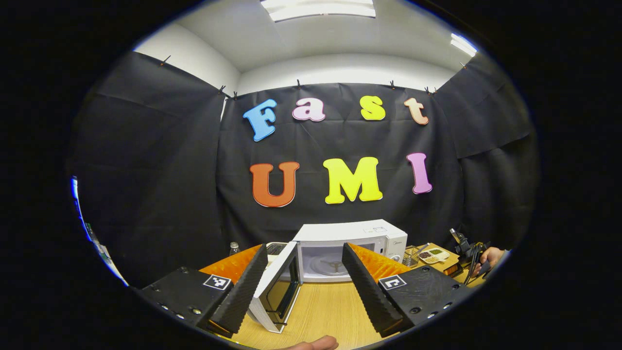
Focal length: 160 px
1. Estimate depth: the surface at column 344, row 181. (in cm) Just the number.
88.8
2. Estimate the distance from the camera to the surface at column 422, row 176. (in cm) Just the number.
79.4
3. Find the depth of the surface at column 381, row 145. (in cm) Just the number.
90.1
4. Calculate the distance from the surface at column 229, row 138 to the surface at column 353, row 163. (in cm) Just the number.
83.8
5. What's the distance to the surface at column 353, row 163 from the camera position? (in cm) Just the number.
90.2
